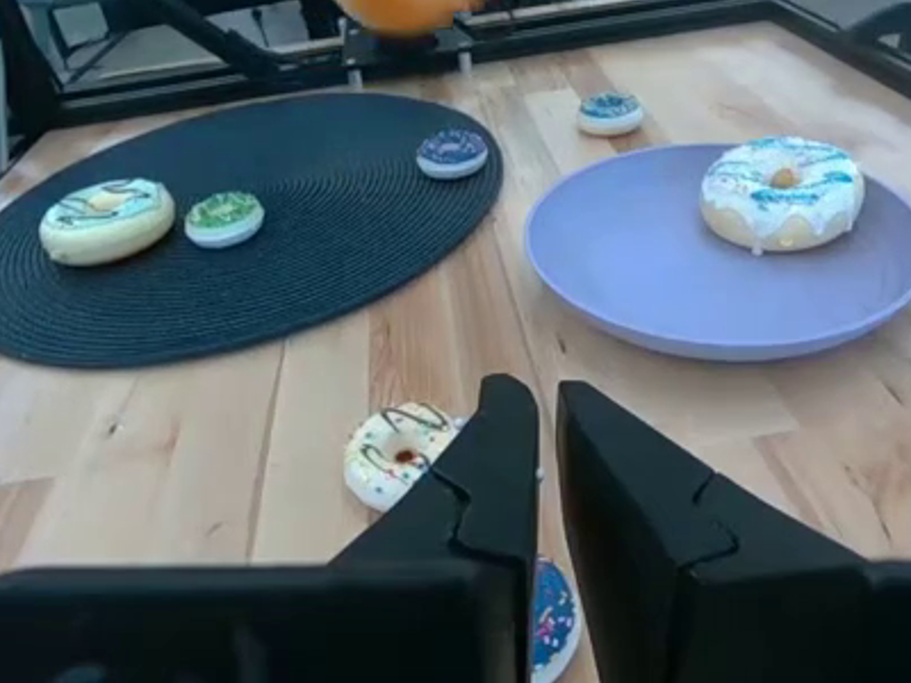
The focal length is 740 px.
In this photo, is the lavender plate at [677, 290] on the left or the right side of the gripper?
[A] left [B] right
[B]
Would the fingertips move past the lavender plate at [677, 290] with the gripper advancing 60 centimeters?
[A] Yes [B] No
[A]
